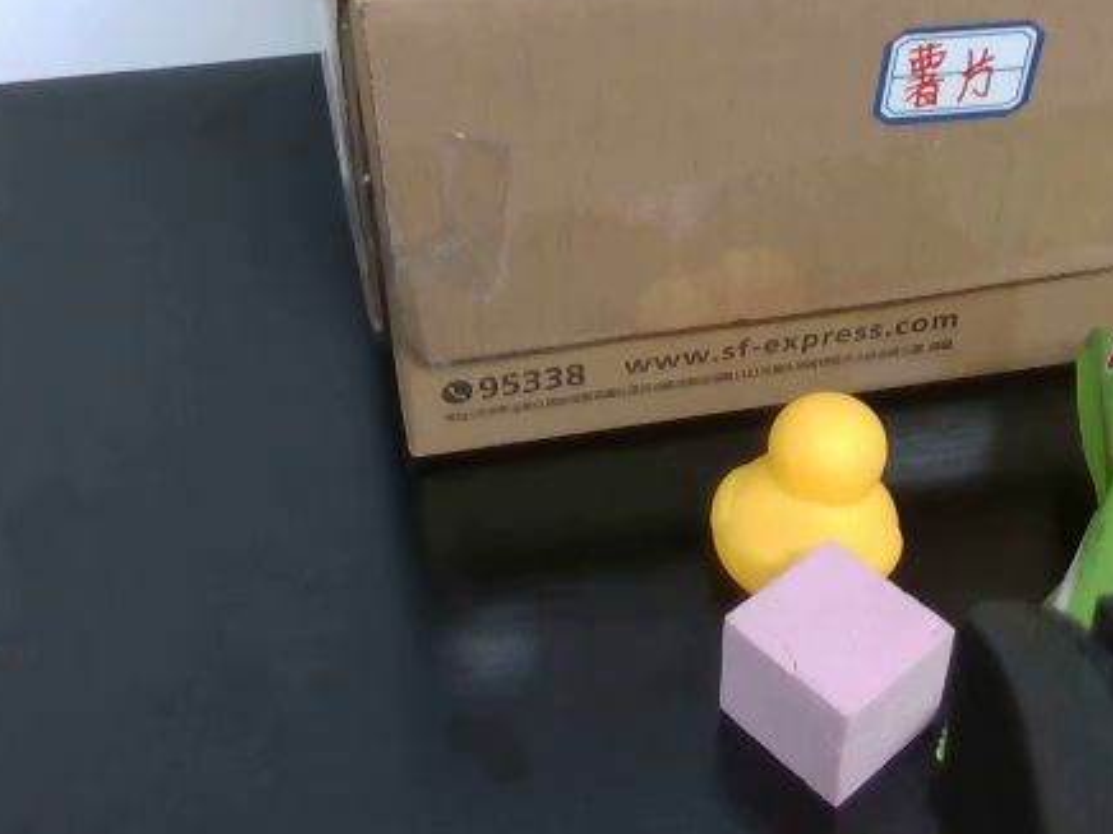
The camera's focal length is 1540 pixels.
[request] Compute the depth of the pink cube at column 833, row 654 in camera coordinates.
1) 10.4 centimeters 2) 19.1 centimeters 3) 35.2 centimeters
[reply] 3) 35.2 centimeters
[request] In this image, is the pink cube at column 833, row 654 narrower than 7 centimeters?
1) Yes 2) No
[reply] 1) Yes
